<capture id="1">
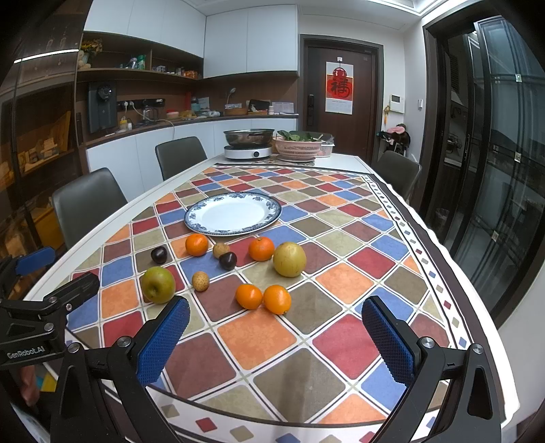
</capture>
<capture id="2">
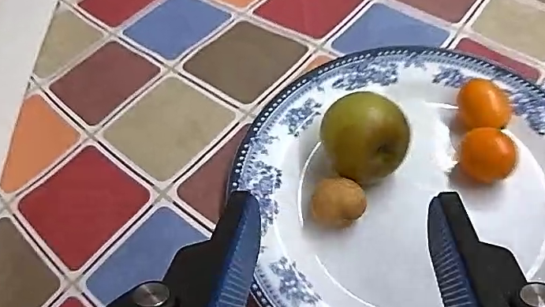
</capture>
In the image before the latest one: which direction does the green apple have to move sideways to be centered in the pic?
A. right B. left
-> A.
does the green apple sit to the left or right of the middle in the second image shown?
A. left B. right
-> B.
